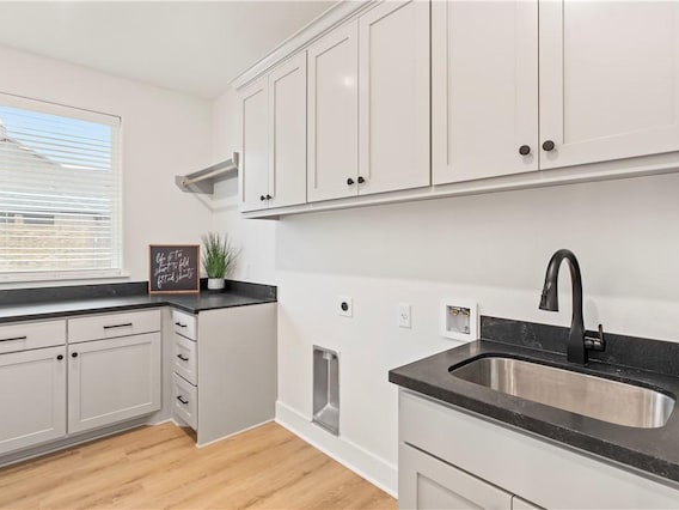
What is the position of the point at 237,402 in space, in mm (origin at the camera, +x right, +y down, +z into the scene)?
(-692, 996, 2561)

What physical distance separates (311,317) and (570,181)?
170 centimetres

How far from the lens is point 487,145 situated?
1.31m

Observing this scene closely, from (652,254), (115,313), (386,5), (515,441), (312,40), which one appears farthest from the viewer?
(115,313)

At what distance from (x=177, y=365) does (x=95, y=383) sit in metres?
0.50

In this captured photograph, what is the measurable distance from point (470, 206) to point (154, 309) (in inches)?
84.8

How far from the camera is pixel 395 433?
201 cm

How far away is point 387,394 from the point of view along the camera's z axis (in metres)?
2.05

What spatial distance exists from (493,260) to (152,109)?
292cm

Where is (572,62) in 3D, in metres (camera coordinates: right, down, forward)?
(0.66, -0.55, 1.13)

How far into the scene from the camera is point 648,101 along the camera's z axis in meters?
1.02

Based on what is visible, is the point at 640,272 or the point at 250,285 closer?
the point at 640,272

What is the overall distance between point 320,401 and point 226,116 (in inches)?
96.4

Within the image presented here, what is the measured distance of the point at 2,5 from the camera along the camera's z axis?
6.70ft

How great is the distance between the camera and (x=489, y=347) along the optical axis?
154cm

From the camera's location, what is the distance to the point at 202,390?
2.40m

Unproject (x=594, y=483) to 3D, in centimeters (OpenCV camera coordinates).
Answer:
(55, 50, 86)

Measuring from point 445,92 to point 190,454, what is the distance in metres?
2.39

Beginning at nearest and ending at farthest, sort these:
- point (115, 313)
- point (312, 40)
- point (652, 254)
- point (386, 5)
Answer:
1. point (652, 254)
2. point (386, 5)
3. point (312, 40)
4. point (115, 313)

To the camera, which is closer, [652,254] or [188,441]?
[652,254]

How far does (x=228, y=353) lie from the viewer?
8.26 ft

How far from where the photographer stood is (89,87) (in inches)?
110

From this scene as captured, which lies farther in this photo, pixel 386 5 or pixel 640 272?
pixel 386 5
